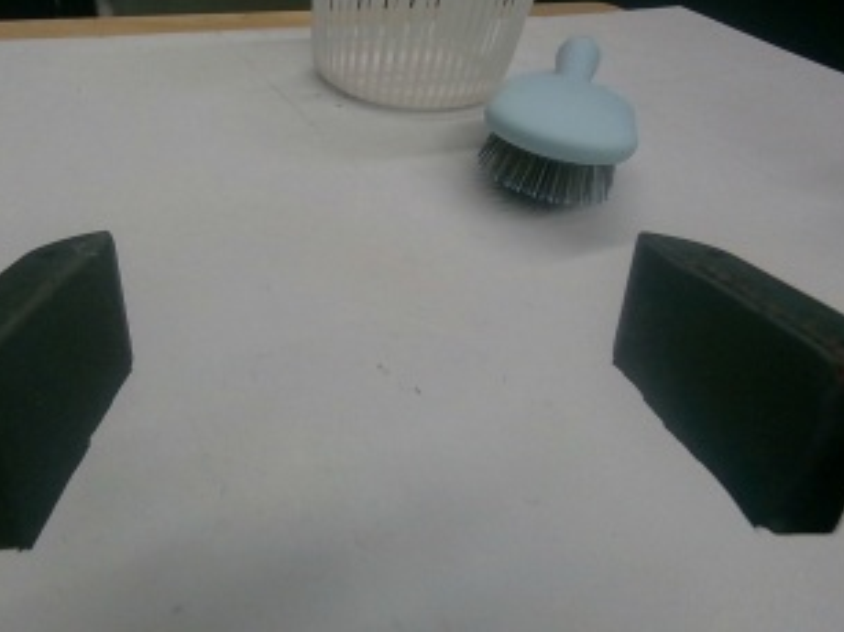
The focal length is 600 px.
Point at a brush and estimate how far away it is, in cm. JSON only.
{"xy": [559, 119], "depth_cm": 26.9}
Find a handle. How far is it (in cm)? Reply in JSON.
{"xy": [575, 64], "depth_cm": 32.4}
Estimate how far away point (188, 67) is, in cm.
37.3
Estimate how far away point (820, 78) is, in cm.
53.6
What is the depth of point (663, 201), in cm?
31.9
